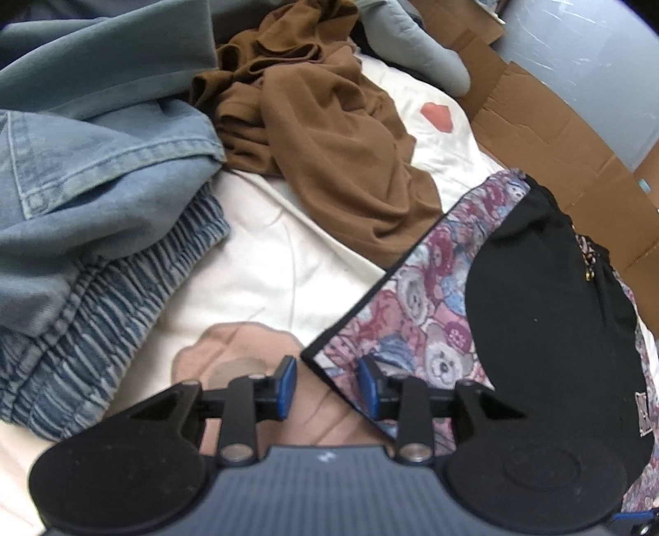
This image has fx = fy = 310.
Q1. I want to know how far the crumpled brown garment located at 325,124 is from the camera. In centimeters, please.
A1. 20.9 cm

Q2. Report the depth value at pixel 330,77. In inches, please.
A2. 8.1 in

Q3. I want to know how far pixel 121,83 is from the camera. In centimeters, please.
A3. 13.6 cm

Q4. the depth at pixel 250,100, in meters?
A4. 0.188 m

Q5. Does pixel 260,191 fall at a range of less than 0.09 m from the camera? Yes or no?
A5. No

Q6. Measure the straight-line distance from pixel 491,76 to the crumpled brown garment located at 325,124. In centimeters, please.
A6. 53.0 cm

